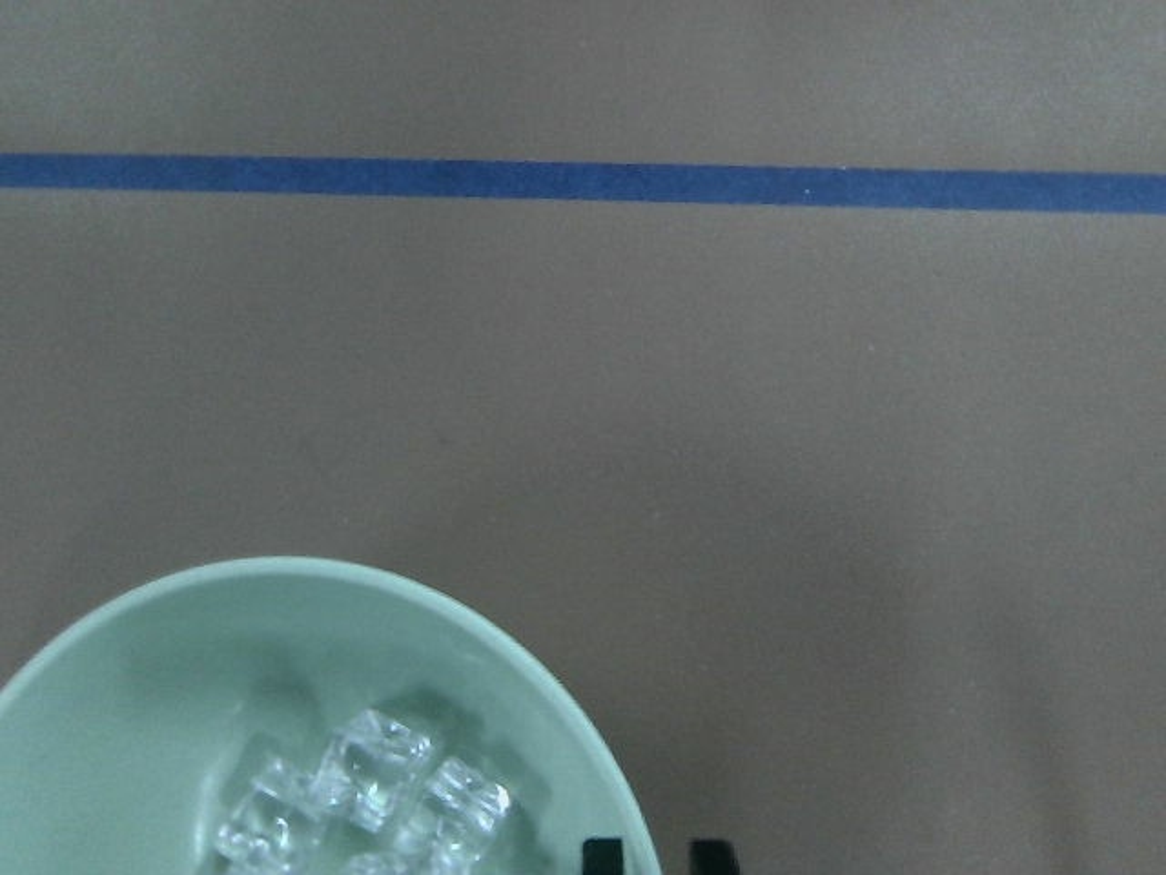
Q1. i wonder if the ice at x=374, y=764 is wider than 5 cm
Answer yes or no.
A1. No

